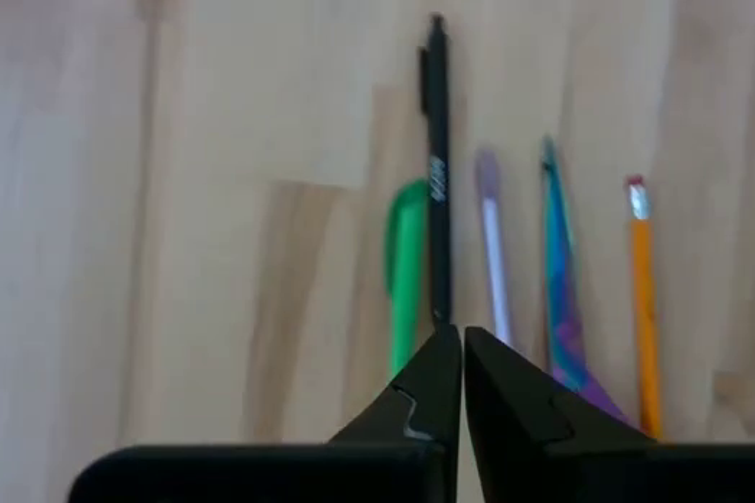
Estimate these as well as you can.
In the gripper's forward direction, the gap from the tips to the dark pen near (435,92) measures 13 cm.
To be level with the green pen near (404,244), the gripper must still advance 11 cm.
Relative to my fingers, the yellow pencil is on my right.
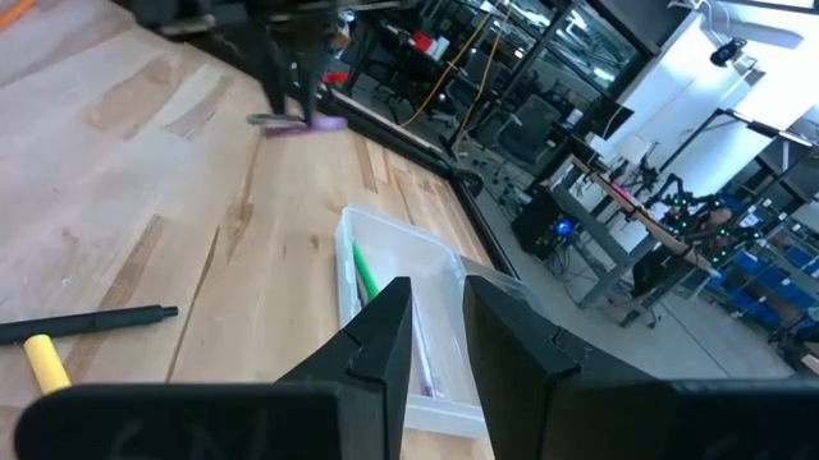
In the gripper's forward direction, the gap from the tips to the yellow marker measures 6 cm.
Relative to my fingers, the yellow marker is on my left.
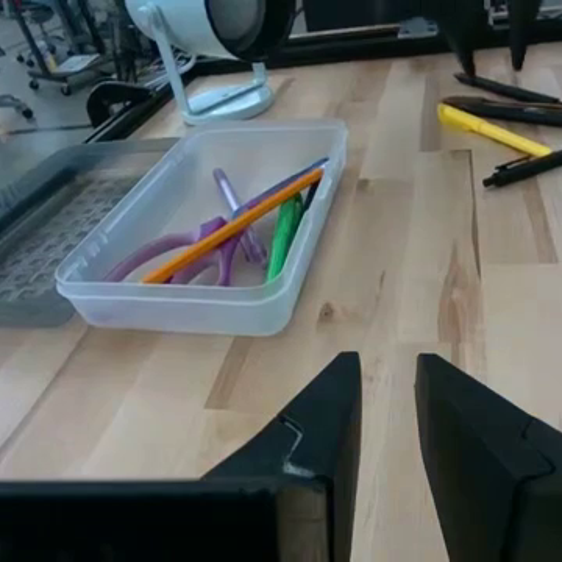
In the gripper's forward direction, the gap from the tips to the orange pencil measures 19 cm.
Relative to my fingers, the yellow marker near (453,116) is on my right.
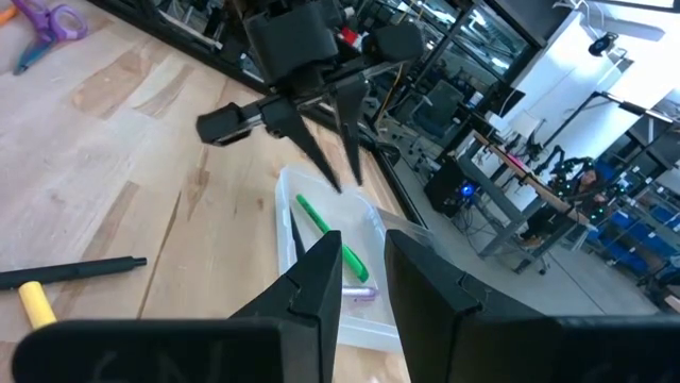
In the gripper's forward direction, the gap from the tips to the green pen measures 23 cm.
